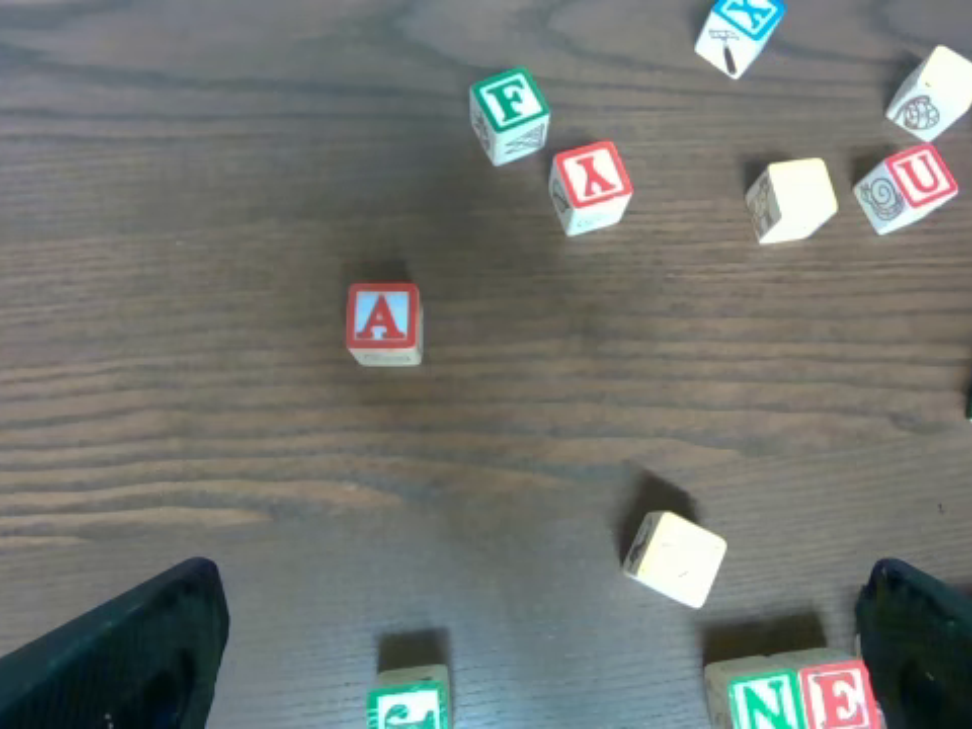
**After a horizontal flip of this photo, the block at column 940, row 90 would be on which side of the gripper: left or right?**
left

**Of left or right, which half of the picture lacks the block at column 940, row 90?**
left

